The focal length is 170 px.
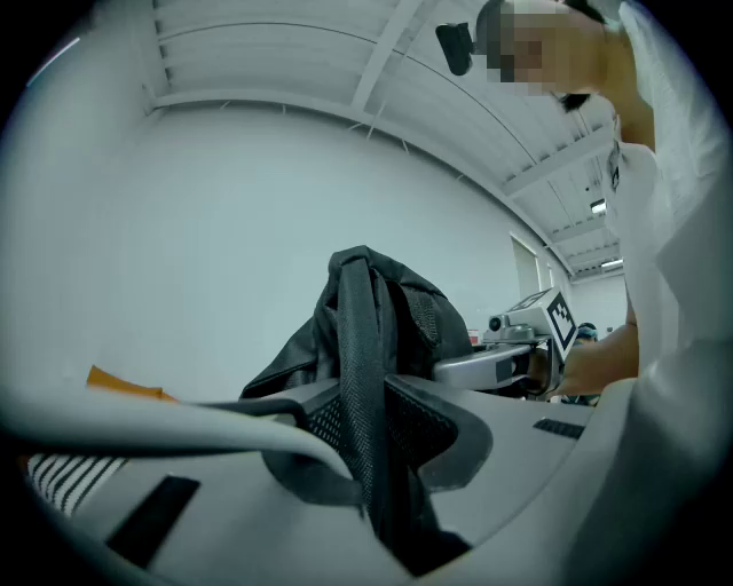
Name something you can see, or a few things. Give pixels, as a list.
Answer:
- black mesh strap (361, 343)

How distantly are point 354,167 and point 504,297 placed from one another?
5.759ft

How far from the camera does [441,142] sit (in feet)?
4.08

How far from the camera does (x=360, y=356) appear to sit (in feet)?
0.32

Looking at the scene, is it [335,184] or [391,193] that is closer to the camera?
[335,184]

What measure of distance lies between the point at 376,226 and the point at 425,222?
0.42 meters

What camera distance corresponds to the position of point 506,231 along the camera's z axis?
171.6 centimetres

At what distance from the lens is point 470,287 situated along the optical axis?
1.26 m

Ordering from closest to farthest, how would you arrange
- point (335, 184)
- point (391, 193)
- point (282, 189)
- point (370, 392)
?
1. point (370, 392)
2. point (282, 189)
3. point (335, 184)
4. point (391, 193)

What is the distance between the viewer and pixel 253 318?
709 mm

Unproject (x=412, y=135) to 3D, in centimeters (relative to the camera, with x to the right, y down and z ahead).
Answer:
(37.8, -130.6, 111.8)

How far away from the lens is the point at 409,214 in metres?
1.15

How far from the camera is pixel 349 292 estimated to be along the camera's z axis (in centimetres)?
10.9

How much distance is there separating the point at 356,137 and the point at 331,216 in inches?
33.40

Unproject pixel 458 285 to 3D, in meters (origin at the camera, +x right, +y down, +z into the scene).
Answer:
(0.687, -0.051, 1.212)

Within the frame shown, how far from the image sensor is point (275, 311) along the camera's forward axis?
2.458 ft

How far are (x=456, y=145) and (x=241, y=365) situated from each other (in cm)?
232.3
